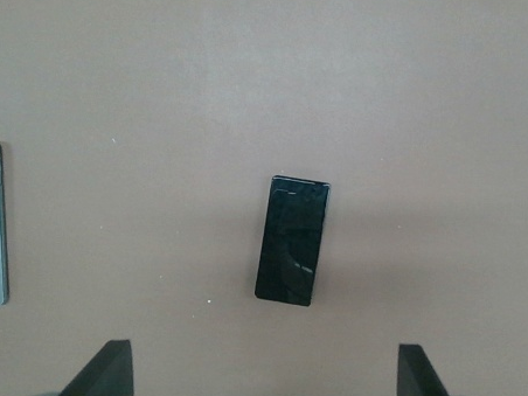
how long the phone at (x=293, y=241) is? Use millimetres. 156 mm, roughly.
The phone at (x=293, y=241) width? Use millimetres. Best guess: 71 mm.
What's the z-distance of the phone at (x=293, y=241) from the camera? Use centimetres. 55.8 cm, roughly.
